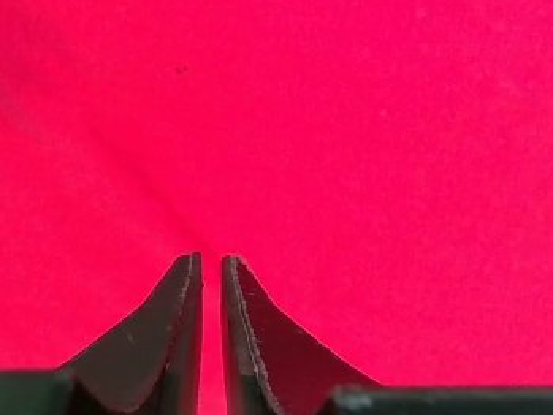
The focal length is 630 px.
Measured point to point, the surface at (59, 190) and the surface at (197, 189) are 55 millimetres apart.
The actual distance between the surface at (523, 296) and the surface at (0, 83) is close to 224 millimetres.
The surface at (16, 197) appears at a camera distance of 242 millimetres.
The surface at (0, 83) lies at roughly 230 millimetres from the camera.
Along the camera's viewing axis, the surface at (354, 181) is 246 millimetres out.
The distance of the surface at (16, 197) from the surface at (425, 151) is about 162 millimetres.
The distance from the camera to the surface at (425, 151) is 244 millimetres.
